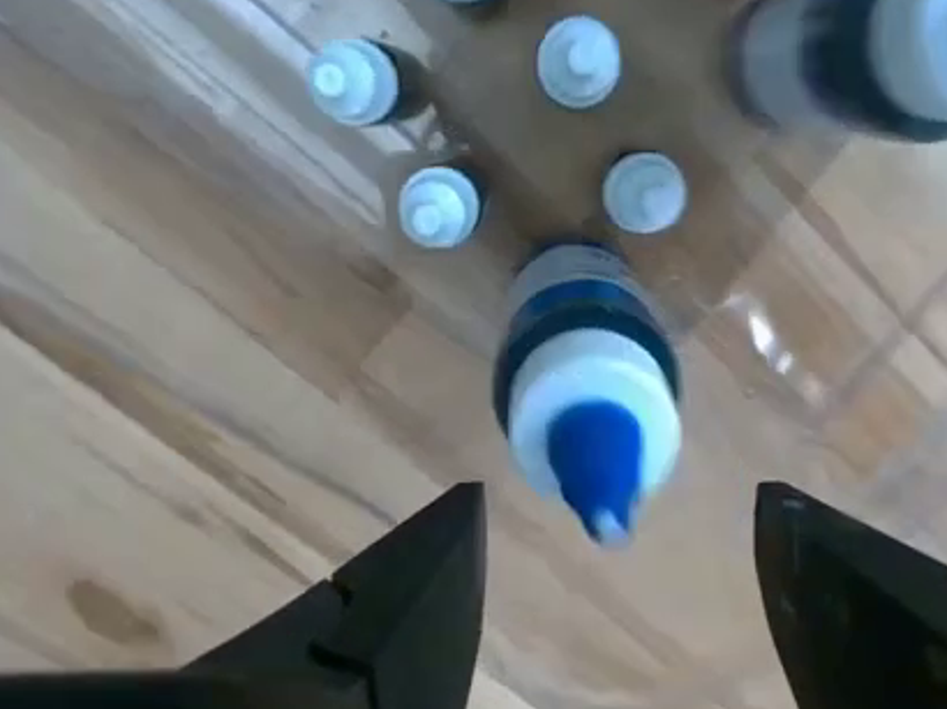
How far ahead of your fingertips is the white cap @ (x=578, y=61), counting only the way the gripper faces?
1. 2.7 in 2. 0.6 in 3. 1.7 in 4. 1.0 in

1

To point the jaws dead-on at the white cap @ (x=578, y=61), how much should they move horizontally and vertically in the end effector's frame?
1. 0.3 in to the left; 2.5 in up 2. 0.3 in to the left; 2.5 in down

1

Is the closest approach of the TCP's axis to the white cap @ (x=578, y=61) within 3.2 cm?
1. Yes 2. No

2

